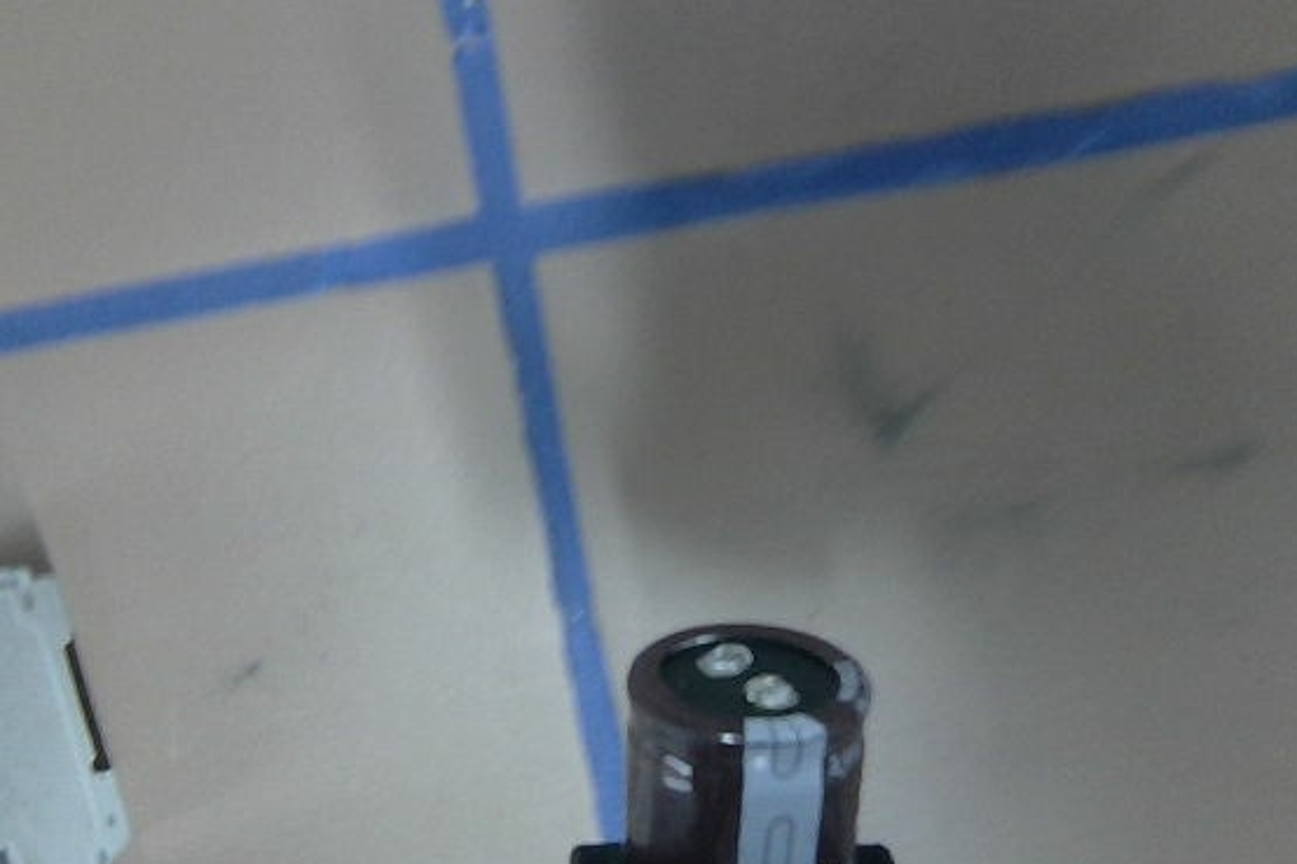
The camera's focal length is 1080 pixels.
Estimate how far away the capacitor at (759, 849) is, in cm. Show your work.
Actual size ≈ 2.9 cm
Edge pixels: (628, 848), (853, 851)
Size in pixels = √((853 − 628)² + (851 − 848)²) = 225 px
Distance from the camera = focal length × actual size ÷ size in pixels = 1080 × 2.9 ÷ 225 = 13.9 cm
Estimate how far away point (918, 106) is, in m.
0.22
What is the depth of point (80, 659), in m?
0.27
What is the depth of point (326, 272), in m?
0.24
